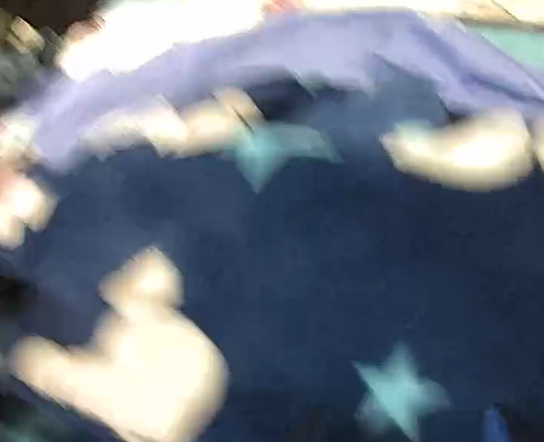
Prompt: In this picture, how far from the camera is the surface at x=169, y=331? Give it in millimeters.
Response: 146 mm

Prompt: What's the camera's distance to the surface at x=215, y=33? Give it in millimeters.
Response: 676 mm

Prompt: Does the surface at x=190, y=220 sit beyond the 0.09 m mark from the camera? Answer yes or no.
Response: yes

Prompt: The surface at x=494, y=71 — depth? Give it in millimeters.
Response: 400 mm

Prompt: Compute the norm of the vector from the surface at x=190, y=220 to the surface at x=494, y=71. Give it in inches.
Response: 14 in

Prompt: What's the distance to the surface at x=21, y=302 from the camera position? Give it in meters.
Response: 0.18 m

